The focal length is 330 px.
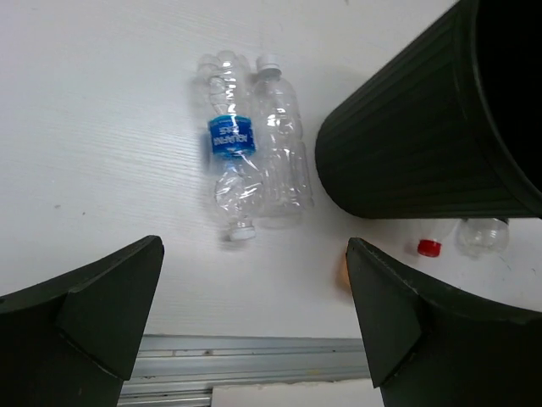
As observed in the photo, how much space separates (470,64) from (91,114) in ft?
1.245

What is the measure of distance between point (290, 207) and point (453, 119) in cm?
24.8

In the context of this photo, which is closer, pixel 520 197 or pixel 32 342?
pixel 32 342

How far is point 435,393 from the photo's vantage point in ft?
0.246

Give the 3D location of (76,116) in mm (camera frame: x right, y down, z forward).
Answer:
(-217, -104, 380)

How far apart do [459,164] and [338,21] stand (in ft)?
1.225

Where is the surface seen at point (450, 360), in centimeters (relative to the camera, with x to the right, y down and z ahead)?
(3.7, 3.1, 6.6)

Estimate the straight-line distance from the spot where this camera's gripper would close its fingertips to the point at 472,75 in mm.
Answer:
198

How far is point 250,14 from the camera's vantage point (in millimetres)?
470

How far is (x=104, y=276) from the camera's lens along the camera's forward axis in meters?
0.098

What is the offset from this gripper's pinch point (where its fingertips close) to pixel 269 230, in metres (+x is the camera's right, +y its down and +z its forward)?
(0.012, 0.015, 0.298)

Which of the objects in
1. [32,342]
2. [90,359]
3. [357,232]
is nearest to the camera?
[32,342]

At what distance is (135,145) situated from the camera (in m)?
0.400

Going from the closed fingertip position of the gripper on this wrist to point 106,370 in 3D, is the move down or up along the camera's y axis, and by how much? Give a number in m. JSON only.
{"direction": "down", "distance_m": 0.033}

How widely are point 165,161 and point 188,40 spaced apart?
16.6cm

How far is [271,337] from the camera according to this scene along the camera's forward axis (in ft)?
1.421

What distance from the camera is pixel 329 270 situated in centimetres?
47.2

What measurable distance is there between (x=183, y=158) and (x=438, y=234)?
426mm

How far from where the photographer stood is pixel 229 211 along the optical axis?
0.429 m

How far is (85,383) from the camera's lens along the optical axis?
8.8cm

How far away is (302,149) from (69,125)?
285mm

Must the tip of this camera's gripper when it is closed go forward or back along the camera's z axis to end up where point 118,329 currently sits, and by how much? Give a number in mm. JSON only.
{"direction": "back", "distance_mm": 41}

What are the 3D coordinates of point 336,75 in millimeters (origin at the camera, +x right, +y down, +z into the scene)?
(112, -204, 515)

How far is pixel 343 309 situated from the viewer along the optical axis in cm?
47.2

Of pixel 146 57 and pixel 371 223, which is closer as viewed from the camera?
pixel 146 57

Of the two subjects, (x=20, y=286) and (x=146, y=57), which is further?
(x=146, y=57)

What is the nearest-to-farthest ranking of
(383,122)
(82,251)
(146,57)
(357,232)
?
1. (383,122)
2. (82,251)
3. (146,57)
4. (357,232)
